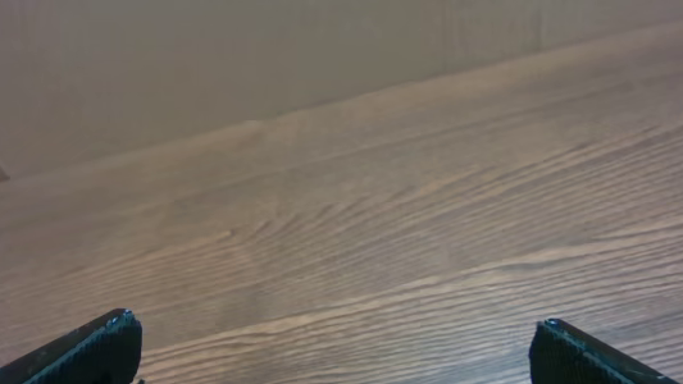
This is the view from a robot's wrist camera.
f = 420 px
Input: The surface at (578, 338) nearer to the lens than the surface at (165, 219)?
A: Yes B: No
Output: A
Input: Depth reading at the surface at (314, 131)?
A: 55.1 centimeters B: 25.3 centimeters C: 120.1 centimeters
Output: A
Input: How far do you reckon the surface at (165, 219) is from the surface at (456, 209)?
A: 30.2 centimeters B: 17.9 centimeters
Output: A
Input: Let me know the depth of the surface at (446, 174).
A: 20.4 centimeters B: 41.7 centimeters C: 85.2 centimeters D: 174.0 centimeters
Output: B
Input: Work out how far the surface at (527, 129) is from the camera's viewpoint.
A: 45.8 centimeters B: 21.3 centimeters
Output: A
